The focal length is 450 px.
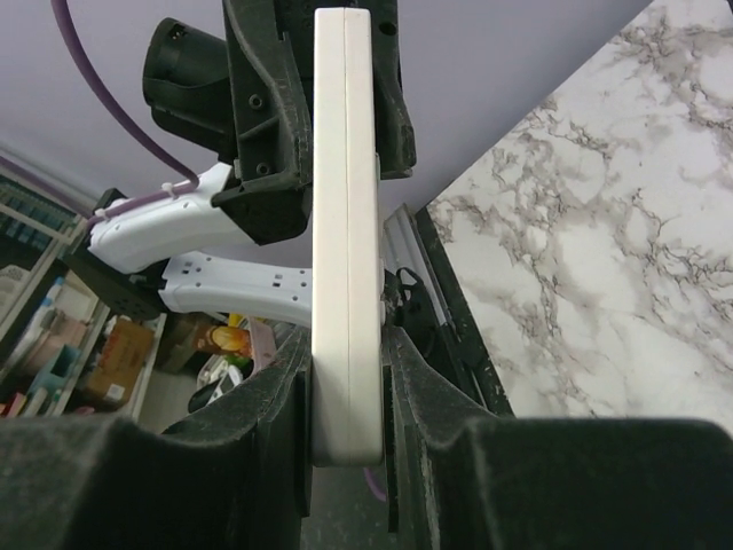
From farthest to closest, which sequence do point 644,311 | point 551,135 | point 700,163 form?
point 551,135 → point 700,163 → point 644,311

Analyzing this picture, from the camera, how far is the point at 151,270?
48.3 centimetres

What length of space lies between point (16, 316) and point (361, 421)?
2429 millimetres

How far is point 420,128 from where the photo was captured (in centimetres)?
68.9

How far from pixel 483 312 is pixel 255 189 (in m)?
0.382

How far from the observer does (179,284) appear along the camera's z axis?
48.7 cm

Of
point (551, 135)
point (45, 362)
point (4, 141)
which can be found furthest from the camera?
point (45, 362)

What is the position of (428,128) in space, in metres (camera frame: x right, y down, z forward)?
(0.091, -0.228, 0.690)

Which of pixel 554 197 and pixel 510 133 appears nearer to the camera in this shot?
pixel 554 197

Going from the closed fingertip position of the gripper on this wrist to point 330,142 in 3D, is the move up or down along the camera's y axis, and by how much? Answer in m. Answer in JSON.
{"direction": "up", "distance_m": 0.062}

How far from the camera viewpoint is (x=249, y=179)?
0.670 feet

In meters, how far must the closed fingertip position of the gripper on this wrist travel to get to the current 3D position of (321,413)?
0.038

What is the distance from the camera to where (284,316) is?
19.69 inches

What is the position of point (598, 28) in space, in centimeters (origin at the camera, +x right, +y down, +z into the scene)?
(31.7, -34.5, 61.5)

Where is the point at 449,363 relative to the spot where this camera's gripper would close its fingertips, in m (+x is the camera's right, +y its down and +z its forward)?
(0.099, 0.081, 0.376)

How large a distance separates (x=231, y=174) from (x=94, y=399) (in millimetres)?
2030

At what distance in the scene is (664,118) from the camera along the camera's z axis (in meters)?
0.470

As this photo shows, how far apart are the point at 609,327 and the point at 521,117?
0.405 m

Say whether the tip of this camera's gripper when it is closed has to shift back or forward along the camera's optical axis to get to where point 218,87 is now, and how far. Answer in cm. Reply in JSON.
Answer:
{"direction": "forward", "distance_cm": 11.8}

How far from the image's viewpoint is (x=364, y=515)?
0.507 m

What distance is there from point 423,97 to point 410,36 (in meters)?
0.087

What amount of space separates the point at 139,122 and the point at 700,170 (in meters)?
0.681

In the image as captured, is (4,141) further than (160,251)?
Yes

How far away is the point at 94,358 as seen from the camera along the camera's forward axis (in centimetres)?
211.5

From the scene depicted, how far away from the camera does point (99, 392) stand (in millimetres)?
1989

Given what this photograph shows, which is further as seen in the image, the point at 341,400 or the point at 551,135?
the point at 551,135

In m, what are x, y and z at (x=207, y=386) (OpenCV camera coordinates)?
(-0.301, 0.203, 0.833)
